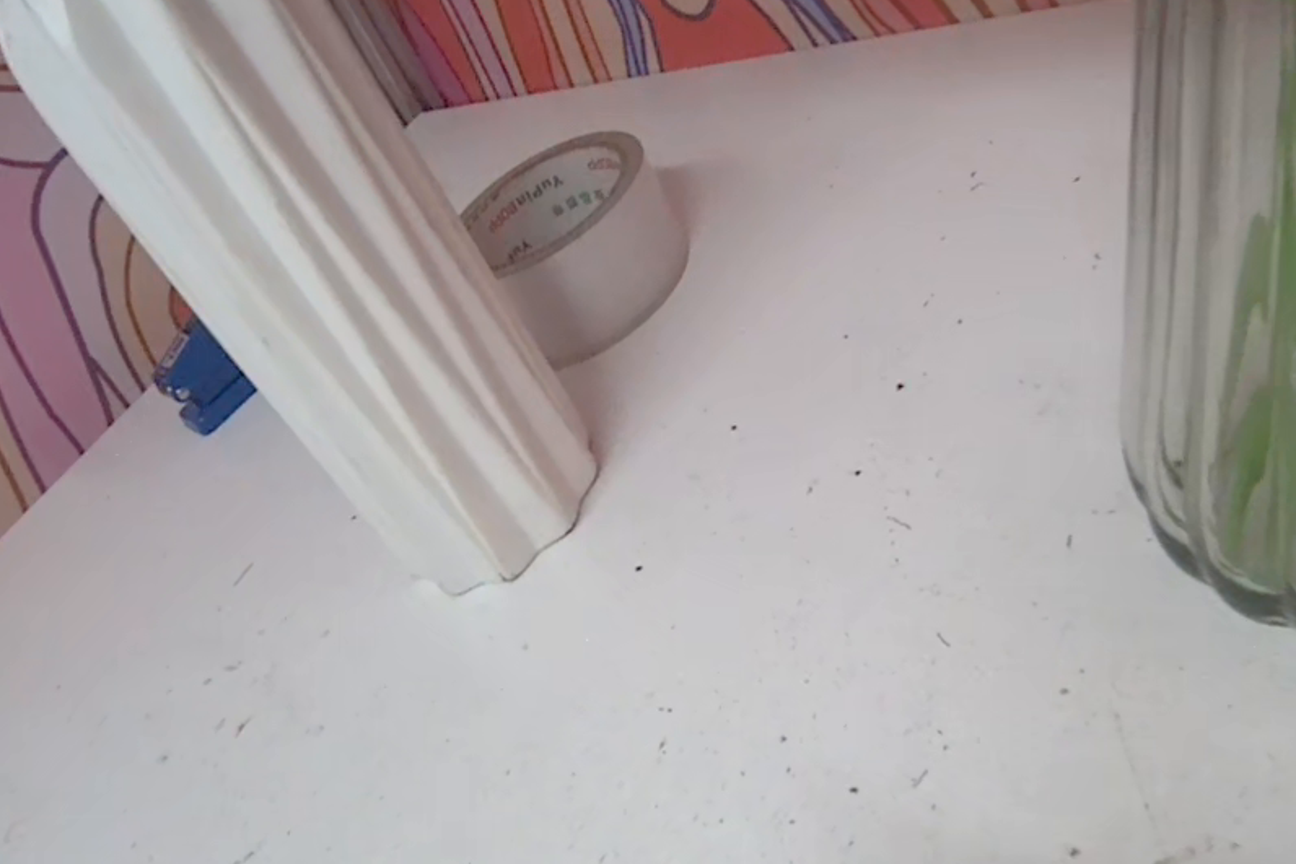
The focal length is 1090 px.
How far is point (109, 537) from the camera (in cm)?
54.1
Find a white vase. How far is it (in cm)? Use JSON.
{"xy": [179, 49], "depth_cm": 27.5}
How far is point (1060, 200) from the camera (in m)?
0.391
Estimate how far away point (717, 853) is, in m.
0.274
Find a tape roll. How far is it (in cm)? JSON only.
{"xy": [582, 240], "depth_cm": 43.1}
